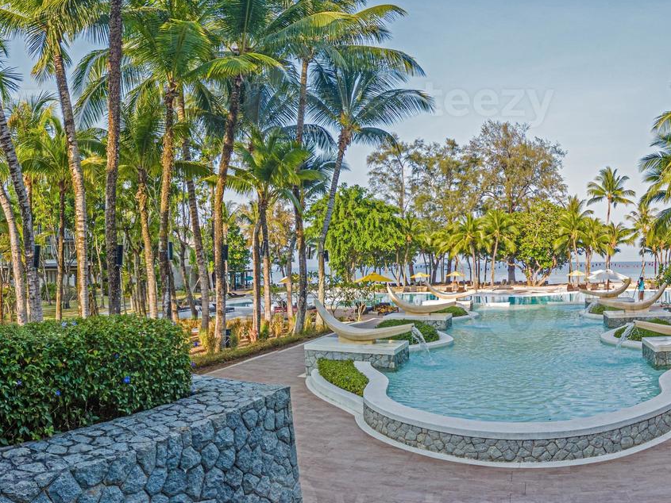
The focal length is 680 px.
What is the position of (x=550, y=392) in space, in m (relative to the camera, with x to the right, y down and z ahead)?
(3.68, 2.43, 11.19)

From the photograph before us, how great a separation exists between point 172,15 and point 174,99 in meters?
2.19

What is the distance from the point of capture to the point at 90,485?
4.66 meters

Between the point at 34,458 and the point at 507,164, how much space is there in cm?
4358

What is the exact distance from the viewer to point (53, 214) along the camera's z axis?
28131 millimetres

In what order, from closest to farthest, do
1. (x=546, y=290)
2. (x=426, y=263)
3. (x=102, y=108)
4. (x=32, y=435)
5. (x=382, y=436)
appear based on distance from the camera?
(x=32, y=435) < (x=382, y=436) < (x=102, y=108) < (x=546, y=290) < (x=426, y=263)

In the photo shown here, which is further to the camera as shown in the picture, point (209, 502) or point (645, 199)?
point (645, 199)

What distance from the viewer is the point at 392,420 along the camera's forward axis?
8.76 metres

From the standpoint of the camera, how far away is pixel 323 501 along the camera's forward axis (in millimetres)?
6832

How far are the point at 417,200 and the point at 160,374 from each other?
4074 centimetres

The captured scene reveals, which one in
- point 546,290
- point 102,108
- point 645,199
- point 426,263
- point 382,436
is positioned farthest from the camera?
point 426,263

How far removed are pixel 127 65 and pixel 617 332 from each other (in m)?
13.9

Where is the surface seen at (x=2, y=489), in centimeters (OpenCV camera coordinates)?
(-169, 131, 437)

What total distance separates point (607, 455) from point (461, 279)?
157ft

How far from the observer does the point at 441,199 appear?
46494 mm

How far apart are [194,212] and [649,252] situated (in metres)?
44.1

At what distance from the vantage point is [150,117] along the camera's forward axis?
19.1 meters

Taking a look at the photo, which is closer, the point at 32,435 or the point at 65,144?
the point at 32,435

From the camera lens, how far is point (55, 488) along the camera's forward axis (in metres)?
4.52

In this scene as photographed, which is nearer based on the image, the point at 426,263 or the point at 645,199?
the point at 645,199

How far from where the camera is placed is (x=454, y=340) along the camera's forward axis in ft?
60.7

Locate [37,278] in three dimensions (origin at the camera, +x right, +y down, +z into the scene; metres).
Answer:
(-4.51, 0.49, 13.10)

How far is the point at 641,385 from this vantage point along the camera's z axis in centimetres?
1092
